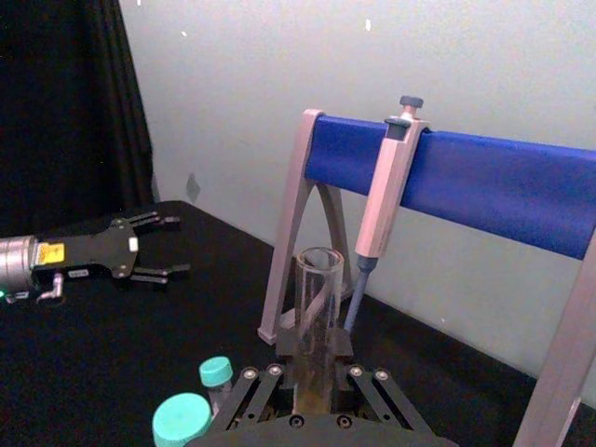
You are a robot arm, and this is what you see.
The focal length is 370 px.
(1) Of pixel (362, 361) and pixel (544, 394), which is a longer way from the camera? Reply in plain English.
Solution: Pixel (362, 361), I'd say.
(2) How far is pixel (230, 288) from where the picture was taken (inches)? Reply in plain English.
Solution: It's about 22.3 in away.
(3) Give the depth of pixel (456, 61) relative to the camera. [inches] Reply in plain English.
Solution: About 14.6 in from the camera.
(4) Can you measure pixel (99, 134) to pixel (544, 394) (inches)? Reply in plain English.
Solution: The distance is about 39.4 in.
